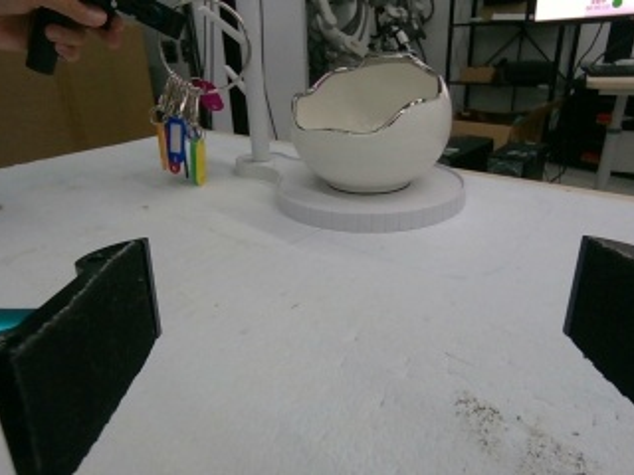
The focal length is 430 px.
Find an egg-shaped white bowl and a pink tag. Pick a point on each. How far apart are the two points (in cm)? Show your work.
Egg-shaped white bowl: pixel (347, 143), depth ≈ 31.7 cm
Pink tag: pixel (211, 99), depth ≈ 43.0 cm
Gap in the image plane ≈ 14.5 cm
Depth gap = 43.0 − 31.7 = 11.3 cm
Total distance = √(gap in the image plane² + depth gap²) = √(14.5² + 11.3²) = 18.4 cm
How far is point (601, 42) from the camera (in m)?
2.556
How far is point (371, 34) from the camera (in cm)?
307.1
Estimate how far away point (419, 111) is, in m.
0.309
